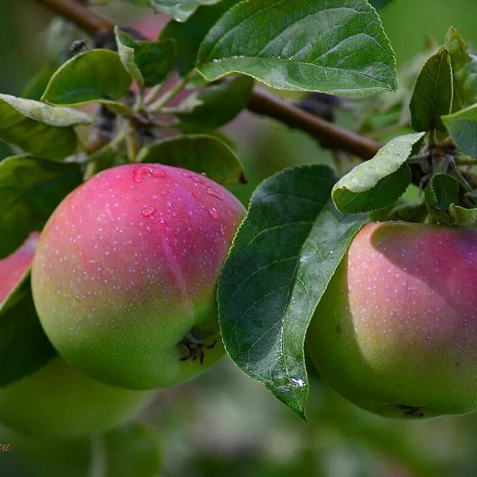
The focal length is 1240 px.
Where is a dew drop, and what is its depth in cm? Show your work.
Location: (147, 172)
Edges: (132, 174), (164, 172)
Size in the image = sqrt((164 - 132)^2 + (174 - 172)^2) = 32 px
Physical size ≈ 1.0 cm
Distance from the camera = focal length * physical size / size in the image = 1240 * 1.0 / 32 = 38.8 cm
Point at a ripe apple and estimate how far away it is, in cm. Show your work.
Location: (136, 274)
Edges: (109, 382), (163, 166)
Size in the image = sqrt((163 - 109)^2 + (382 - 166)^2) = 223 px
Physical size ≈ 6.8 cm
Distance from the camera = focal length * physical size / size in the image = 1240 * 6.8 / 223 = 37.8 cm
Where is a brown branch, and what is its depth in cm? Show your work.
Location: (312, 124)
Edges: (251, 97), (375, 153)
Size in the image = sqrt((375 - 251)^2 + (153 - 97)^2) = 136 px
Physical size ≈ 5.2 cm
Distance from the camera = focal length * physical size / size in the image = 1240 * 5.2 / 136 = 47.4 cm
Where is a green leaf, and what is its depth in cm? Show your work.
Location: (281, 276)
Edges: (261, 381), (304, 166)
Size in the image = sqrt((304 - 261)^2 + (381 - 166)^2) = 219 px
Physical size ≈ 6.7 cm
Distance from the camera = focal length * physical size / size in the image = 1240 * 6.7 / 219 = 37.9 cm
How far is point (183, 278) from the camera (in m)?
0.37
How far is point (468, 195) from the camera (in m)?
0.40
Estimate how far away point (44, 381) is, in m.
0.47
